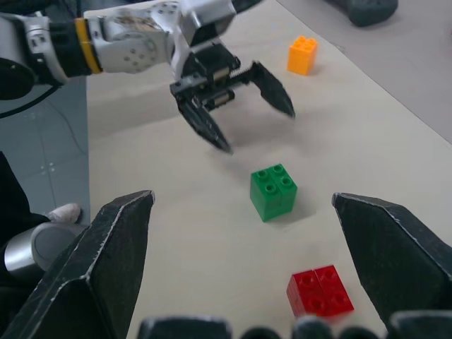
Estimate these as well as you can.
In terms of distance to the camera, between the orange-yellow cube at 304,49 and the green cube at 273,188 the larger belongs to the orange-yellow cube.
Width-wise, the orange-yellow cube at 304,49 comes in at 3.8 cm.
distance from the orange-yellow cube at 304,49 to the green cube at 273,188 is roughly 23.5 cm
